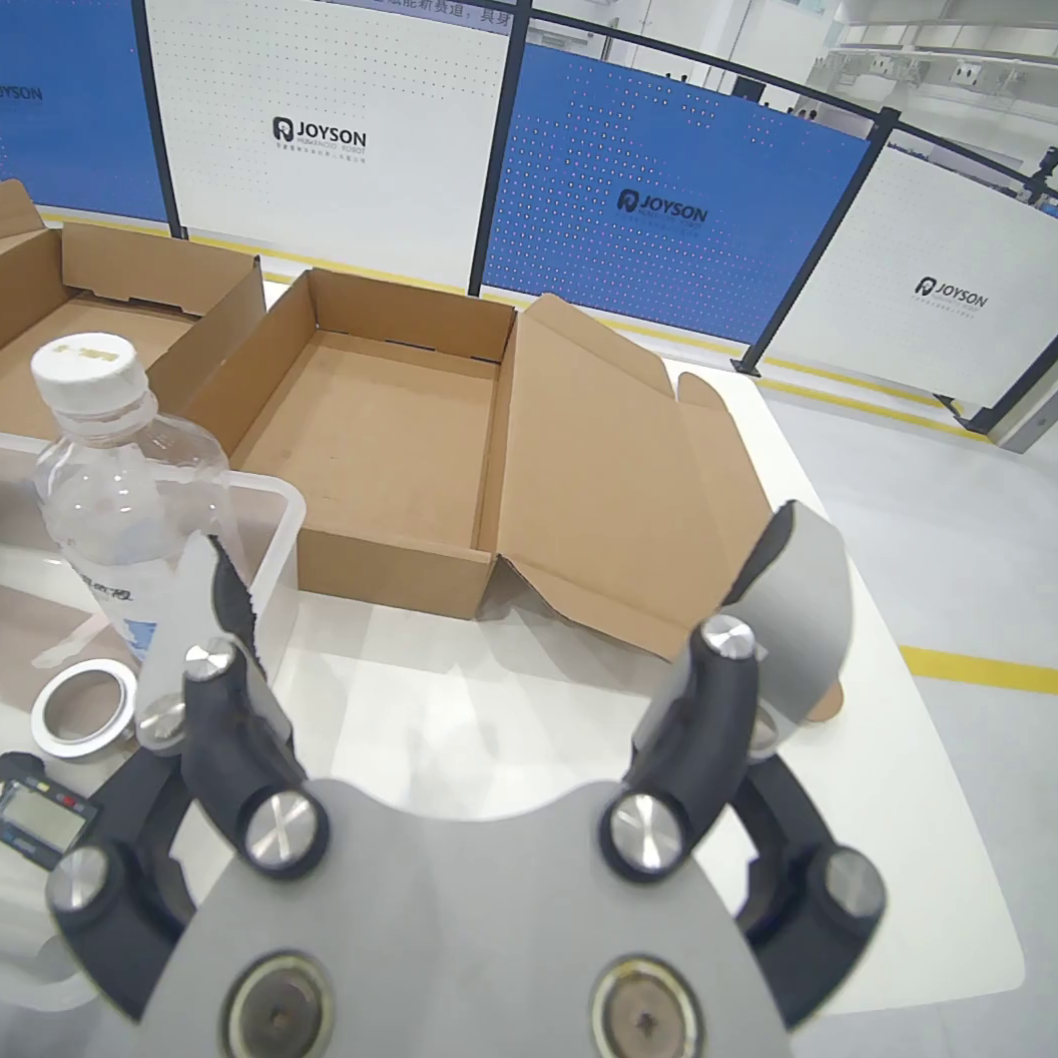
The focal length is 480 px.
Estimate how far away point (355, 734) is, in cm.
25.7
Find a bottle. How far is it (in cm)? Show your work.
Location: (129, 479)
Endpoints: (50, 533), (199, 427)
Span in pixels = √((199 - 50)² + (533 - 427)²) = 183 px
Actual span ≈ 6.3 cm
Distance = focal length × actual span / span in pixels = 480 × 6.3 / 183 = 16.5 cm
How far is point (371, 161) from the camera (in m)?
1.835
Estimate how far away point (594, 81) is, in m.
1.492
